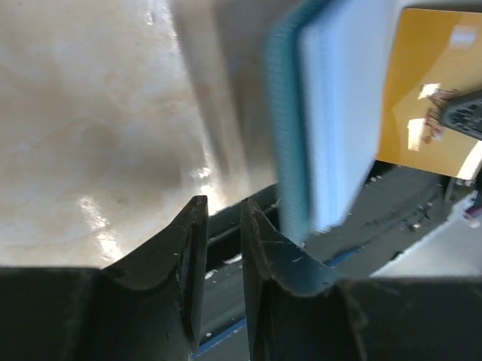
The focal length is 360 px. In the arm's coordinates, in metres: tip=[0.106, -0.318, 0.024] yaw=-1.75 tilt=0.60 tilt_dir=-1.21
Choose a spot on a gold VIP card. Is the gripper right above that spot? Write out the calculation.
Gold VIP card: pixel (463, 51)
Where the gripper would land: (203, 188)
Gap right in the image ≈ 0.113 m
Gap up in the image ≈ 0.053 m
Image right, in the arm's axes = (cos(yaw), sin(yaw)) = (cos(-1.75), sin(-1.75)) = (-0.178, -0.984)
Image up, in the arm's axes = (-sin(yaw), cos(yaw)) = (0.984, -0.178)
Move = gap right × image right + gap up × image up = 0.113 × (-0.178, -0.984) + 0.053 × (0.984, -0.178) = (0.032, -0.121) m
Target = tip + move = (0.106, -0.318) + (0.032, -0.121) = (0.138, -0.439) m
Length of the move = √(0.032² + (-0.121)²) = 0.125 m
Lined up (within 0.02 m)? 0.125 ≥ 0.02, so no
